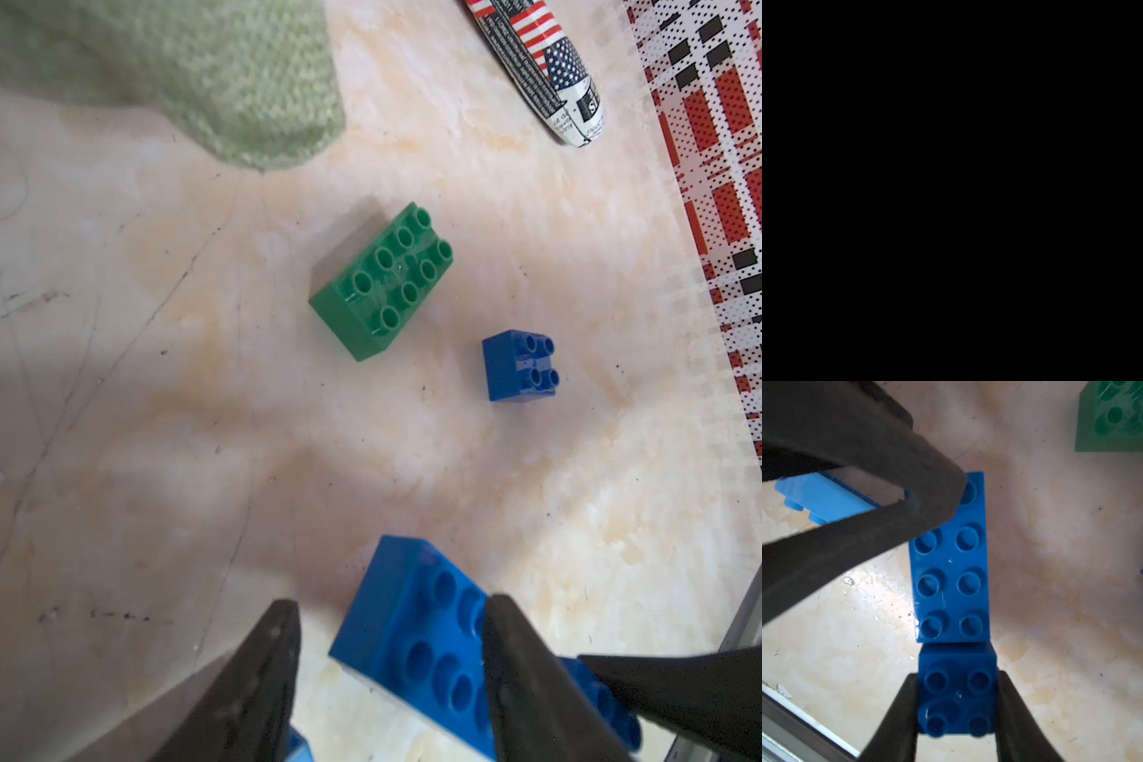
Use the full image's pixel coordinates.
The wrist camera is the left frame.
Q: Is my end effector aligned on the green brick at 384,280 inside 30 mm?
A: no
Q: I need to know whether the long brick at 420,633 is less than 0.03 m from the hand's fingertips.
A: yes
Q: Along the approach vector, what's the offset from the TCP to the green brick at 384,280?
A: The green brick at 384,280 is 0.107 m ahead.
